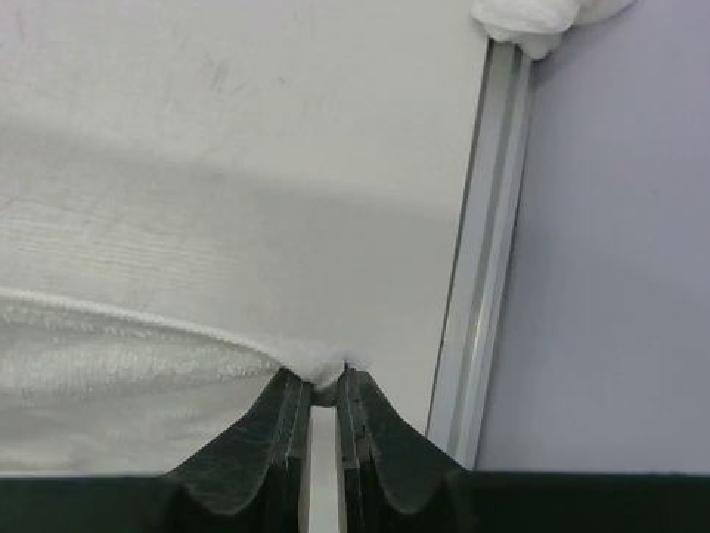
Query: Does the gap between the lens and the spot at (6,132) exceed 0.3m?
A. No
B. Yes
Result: B
